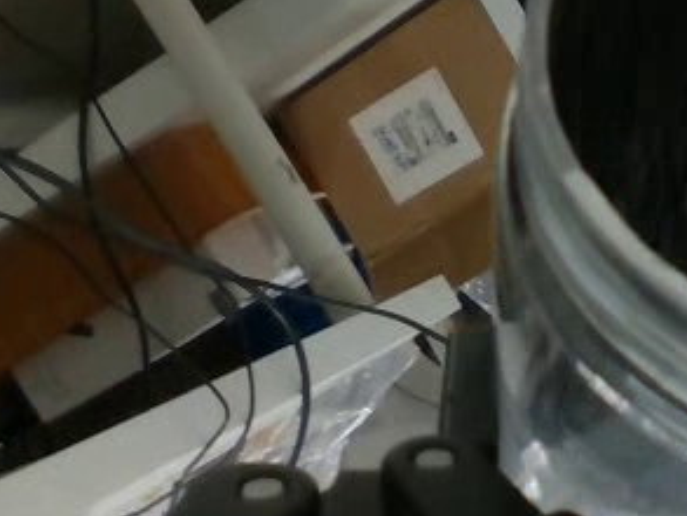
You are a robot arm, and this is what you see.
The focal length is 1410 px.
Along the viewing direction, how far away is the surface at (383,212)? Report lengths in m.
1.39
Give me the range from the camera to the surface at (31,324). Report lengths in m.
1.38
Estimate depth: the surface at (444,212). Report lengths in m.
1.37
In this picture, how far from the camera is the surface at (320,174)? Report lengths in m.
1.40
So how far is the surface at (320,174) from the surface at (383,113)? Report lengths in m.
0.09
